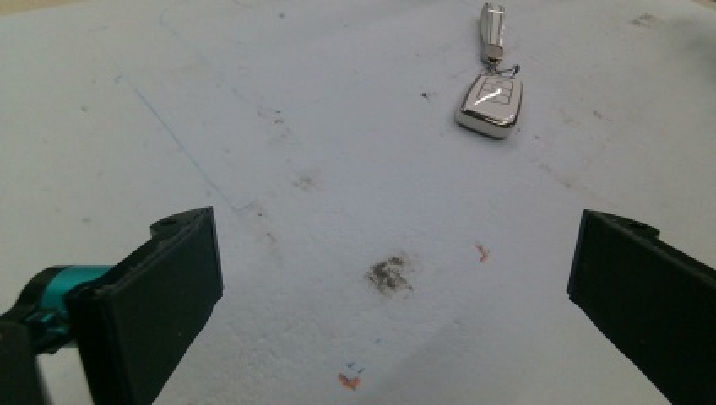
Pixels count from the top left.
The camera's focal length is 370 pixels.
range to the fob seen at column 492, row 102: 10.4 inches
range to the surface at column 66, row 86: 9.5 inches
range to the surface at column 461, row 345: 6.7 inches
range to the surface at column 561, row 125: 11.3 inches
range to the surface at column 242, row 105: 9.9 inches
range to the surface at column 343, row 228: 7.9 inches
